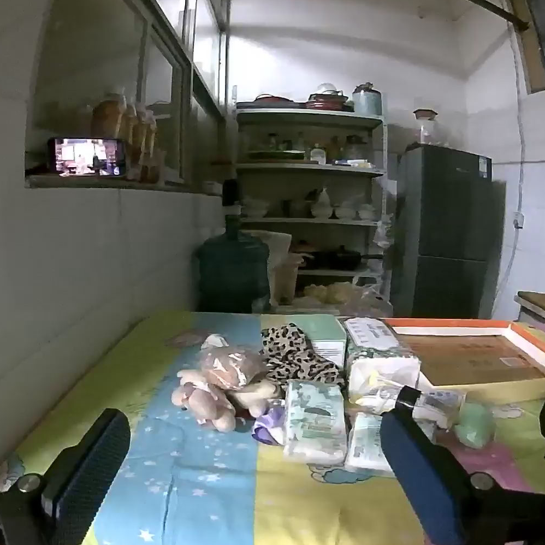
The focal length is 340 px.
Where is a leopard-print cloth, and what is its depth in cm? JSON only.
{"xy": [288, 354], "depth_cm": 36.0}
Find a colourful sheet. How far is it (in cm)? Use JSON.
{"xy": [203, 514], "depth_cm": 22.1}
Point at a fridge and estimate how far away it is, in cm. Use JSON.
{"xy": [443, 253], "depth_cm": 190.5}
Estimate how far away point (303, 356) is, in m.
0.348
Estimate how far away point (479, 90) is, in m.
1.761
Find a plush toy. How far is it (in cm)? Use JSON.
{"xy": [197, 395], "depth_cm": 29.4}
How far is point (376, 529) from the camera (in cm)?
20.1
